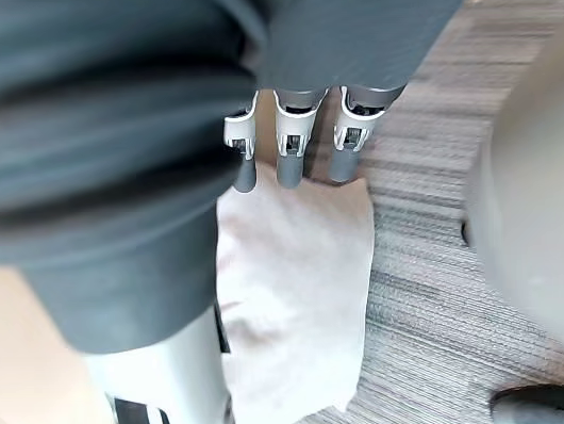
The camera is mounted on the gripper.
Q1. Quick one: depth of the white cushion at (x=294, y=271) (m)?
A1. 0.395m

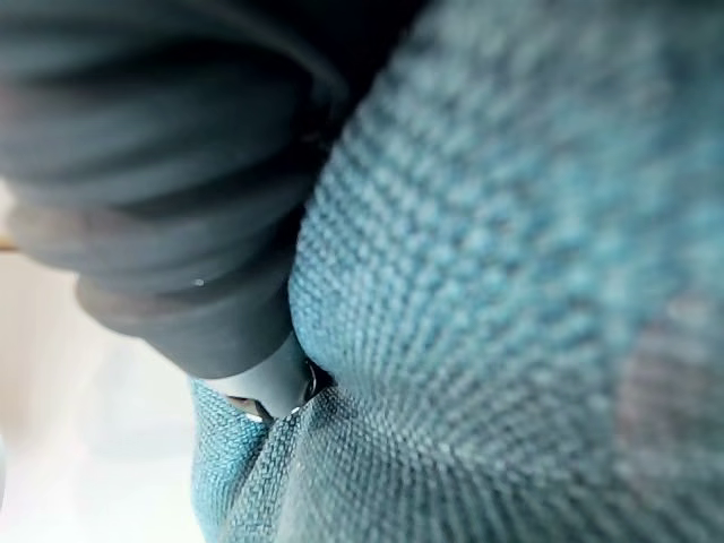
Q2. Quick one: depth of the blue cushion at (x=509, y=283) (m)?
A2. 0.038m

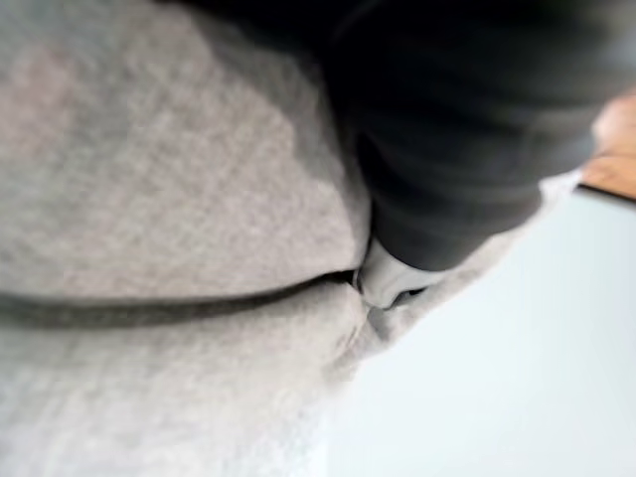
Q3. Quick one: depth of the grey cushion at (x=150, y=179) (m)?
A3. 0.052m

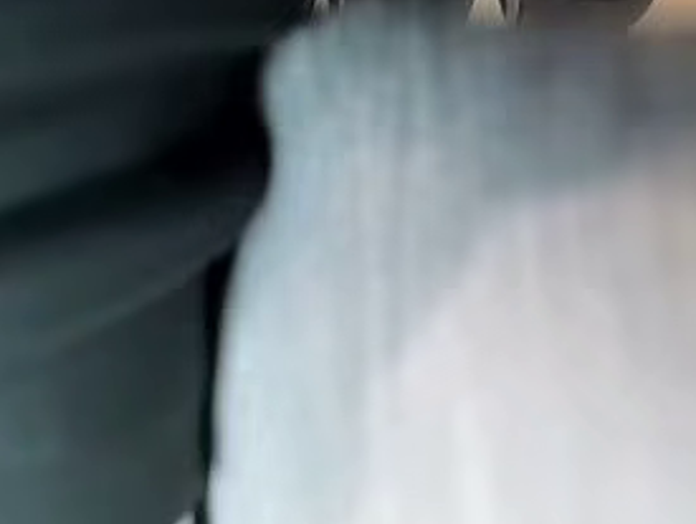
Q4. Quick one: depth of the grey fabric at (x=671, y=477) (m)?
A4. 0.059m

